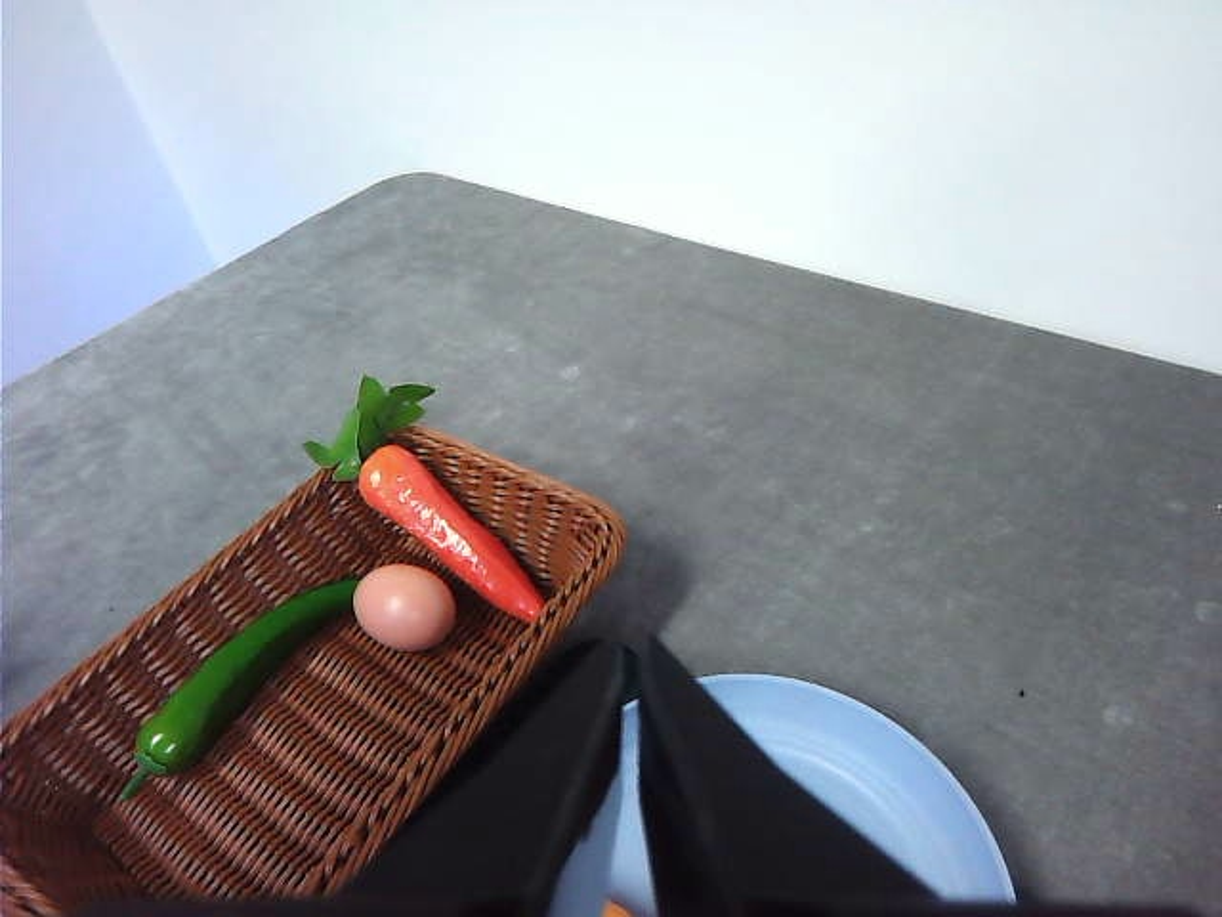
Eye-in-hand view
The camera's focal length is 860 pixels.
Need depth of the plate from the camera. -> It's about 15.2 in away.
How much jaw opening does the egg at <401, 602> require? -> Somewhere near 2.0 in.
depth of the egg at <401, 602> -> The depth is 17.3 in.
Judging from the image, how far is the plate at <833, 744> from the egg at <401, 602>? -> Somewhere around 8.7 in.
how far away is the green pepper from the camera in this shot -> 15.8 in from the camera.
